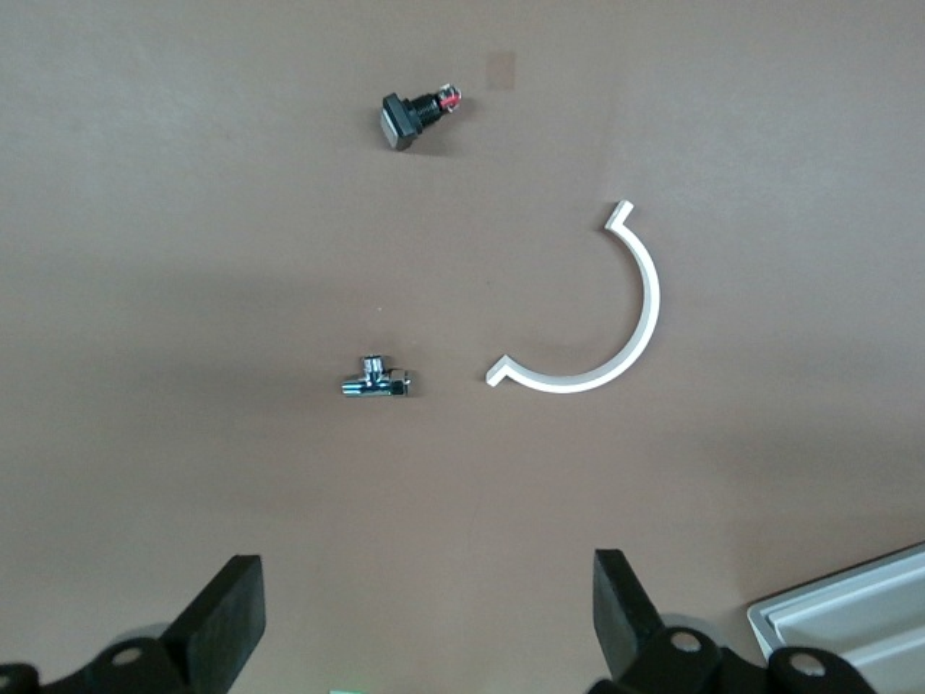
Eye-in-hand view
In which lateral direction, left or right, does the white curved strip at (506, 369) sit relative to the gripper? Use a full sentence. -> The side of the gripper that the white curved strip at (506, 369) is on is the right.
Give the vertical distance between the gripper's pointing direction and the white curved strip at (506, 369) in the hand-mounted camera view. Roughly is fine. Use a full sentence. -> In the wrist view, the vertical jog that puts the tool tip in line with the white curved strip at (506, 369) is 19 millimeters up.
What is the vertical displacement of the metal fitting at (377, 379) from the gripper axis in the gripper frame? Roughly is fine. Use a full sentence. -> On the wrist cam picture, the metal fitting at (377, 379) is away from where the fingers aim, vertically, by 9 millimeters up.
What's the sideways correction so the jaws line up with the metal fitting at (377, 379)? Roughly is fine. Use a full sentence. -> The lateral move that lines the hand up with the metal fitting at (377, 379) is 70 millimeters left.
